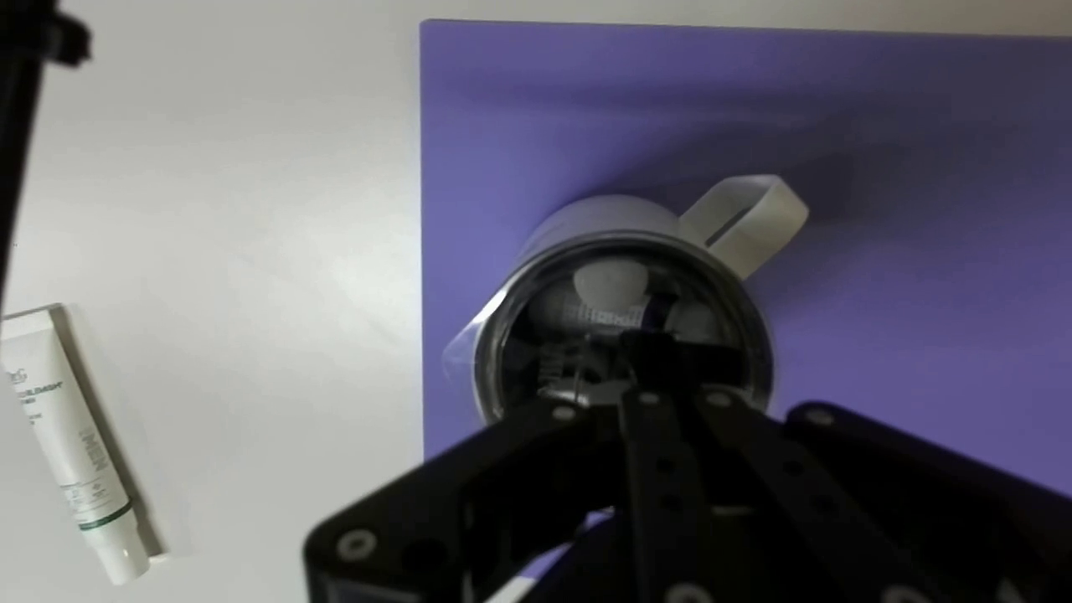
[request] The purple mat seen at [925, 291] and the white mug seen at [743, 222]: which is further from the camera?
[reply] purple mat
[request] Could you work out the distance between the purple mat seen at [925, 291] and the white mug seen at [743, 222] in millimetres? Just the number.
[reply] 135
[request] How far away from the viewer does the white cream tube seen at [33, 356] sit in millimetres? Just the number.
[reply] 291
